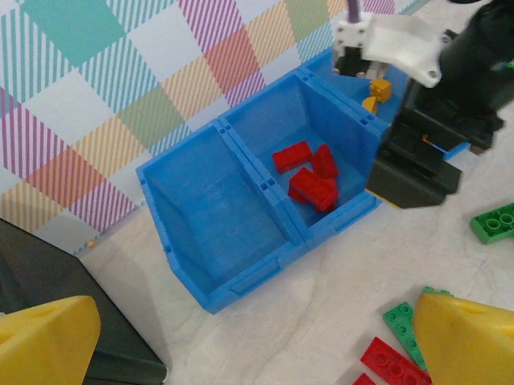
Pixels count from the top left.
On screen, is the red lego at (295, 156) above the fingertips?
yes
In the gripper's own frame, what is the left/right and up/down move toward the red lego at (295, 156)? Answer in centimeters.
7.1cm to the right; 10.1cm down
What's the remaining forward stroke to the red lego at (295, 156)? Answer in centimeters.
42.9cm
